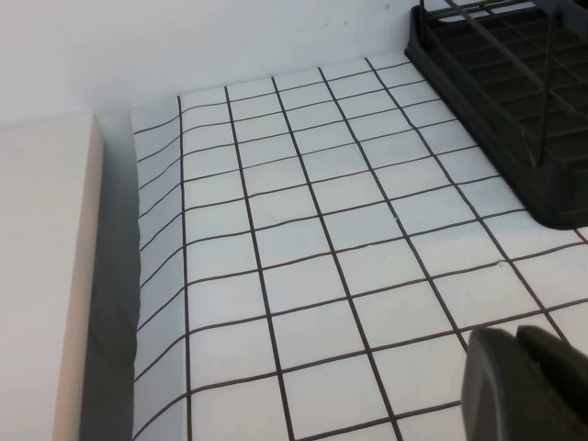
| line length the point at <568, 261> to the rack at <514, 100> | 7.3 inches |
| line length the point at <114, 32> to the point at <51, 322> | 12.4 inches |
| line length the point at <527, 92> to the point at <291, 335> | 12.7 inches |
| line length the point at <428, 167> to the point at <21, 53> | 16.4 inches |
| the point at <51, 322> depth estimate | 15.4 inches |
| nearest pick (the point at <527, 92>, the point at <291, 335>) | the point at <291, 335> |
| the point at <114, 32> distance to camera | 22.3 inches |
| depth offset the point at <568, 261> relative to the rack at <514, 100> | -5.0 inches |
